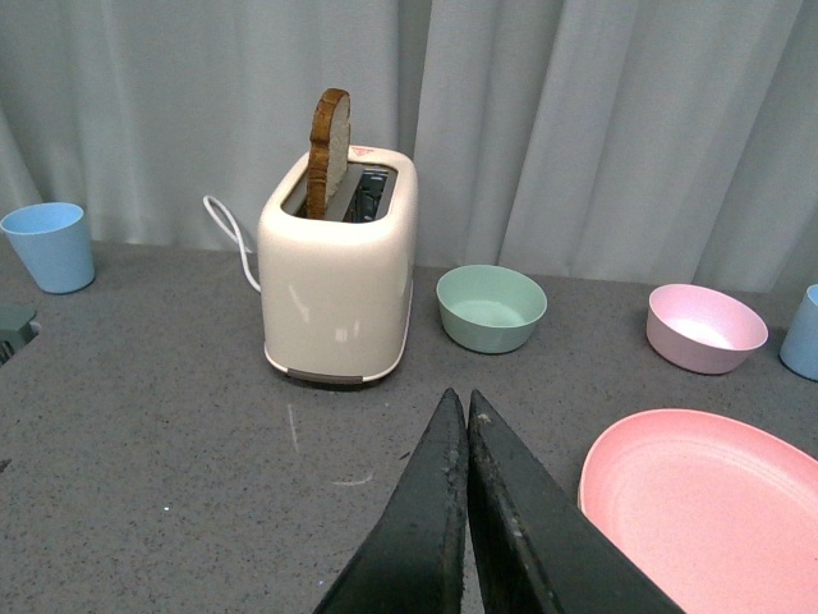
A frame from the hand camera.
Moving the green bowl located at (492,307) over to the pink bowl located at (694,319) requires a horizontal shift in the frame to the right.
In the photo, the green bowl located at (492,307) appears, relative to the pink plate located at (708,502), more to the left.
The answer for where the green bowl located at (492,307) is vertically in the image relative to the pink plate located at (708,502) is up.
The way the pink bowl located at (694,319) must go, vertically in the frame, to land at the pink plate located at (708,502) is down.
